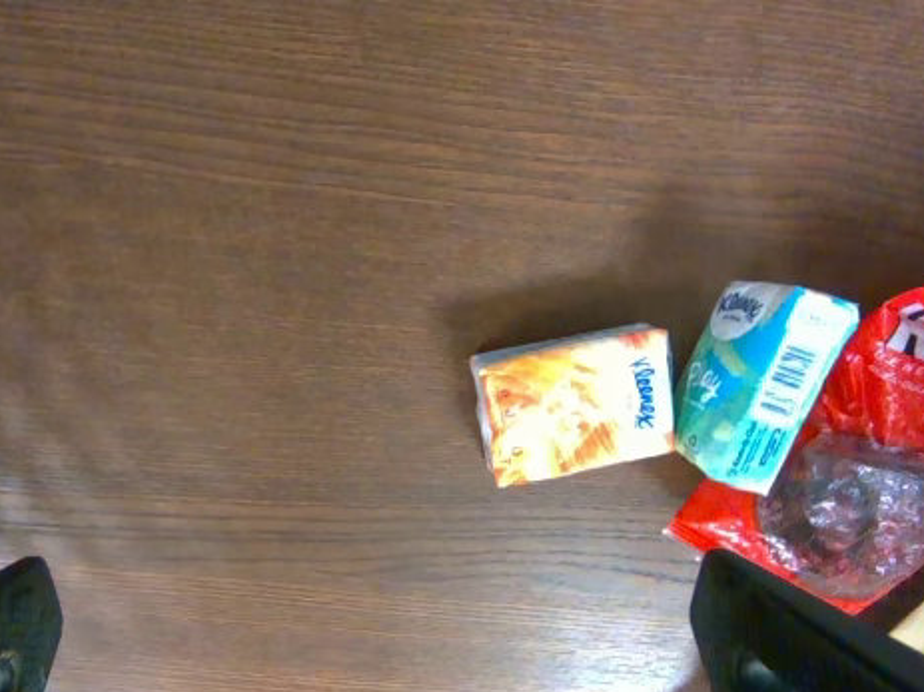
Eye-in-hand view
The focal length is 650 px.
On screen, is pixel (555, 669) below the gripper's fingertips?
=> Yes.
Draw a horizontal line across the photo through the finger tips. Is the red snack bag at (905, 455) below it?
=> No.
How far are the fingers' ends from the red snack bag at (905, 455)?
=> 0.262 m.
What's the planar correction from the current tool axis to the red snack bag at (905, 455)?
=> 0.208 m to the right, then 0.073 m down.
